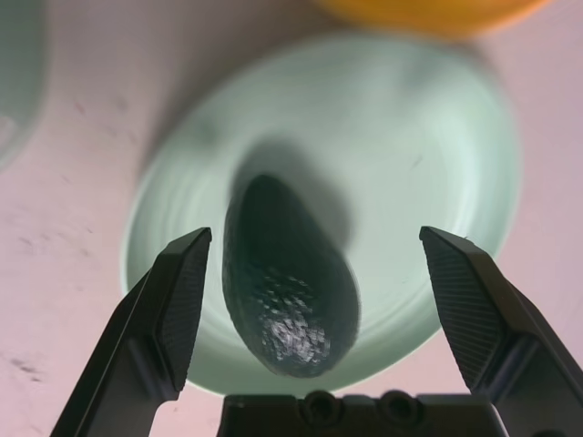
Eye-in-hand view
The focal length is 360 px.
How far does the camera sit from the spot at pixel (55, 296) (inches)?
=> 6.5 inches
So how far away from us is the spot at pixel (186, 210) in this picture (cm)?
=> 16.0 centimeters
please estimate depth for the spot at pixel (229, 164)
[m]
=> 0.154 meters
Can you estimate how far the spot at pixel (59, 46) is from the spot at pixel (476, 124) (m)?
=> 0.175 meters
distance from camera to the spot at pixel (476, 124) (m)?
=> 0.170 meters
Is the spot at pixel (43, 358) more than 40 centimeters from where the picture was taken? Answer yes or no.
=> No
